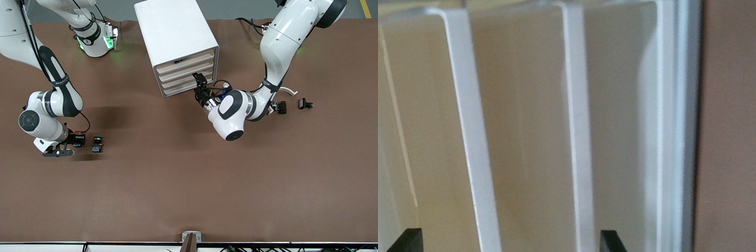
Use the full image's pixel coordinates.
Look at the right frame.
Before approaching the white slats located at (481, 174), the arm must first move 2 centimeters left and 4 centimeters up.
